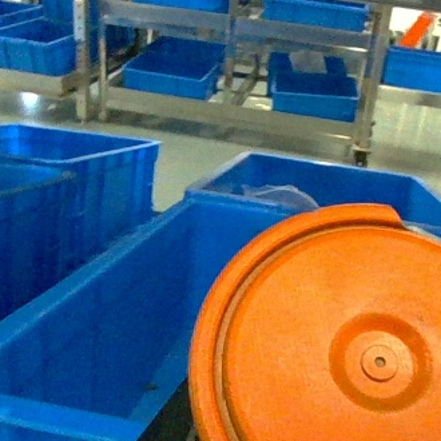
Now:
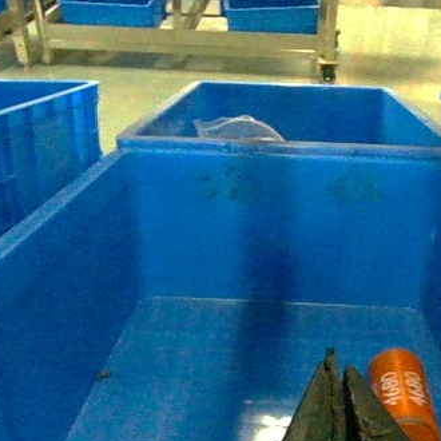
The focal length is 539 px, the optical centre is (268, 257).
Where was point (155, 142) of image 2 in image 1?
[217, 196]
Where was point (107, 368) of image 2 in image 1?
[155, 381]
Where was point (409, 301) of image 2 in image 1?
hidden
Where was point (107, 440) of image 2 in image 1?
hidden
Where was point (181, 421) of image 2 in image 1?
hidden
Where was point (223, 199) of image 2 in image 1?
hidden
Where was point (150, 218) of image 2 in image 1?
[204, 260]
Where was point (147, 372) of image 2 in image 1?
hidden
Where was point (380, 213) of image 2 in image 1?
hidden
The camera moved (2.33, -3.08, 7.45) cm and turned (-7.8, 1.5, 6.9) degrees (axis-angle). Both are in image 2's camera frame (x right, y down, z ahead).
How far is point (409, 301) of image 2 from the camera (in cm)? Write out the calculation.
Same point in image 1: hidden, so can't triangulate
Estimated depth ≈ 54.9 cm
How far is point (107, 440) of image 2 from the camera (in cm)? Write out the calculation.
Same point in image 1: hidden, so can't triangulate
Estimated depth ≈ 38.6 cm
